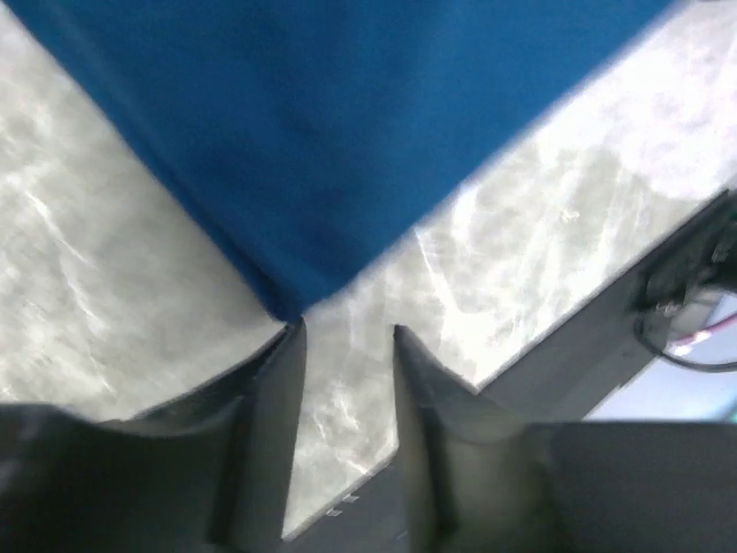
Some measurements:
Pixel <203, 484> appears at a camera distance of 6.0 cm.
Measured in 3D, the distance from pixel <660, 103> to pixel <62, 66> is 29.3 cm.
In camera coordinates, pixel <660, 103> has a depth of 26.1 cm.
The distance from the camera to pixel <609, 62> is 22.4 cm.
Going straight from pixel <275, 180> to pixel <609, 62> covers 18.5 cm.
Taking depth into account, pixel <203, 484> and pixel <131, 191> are 10.2 cm apart.
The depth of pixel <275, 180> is 15.2 cm.
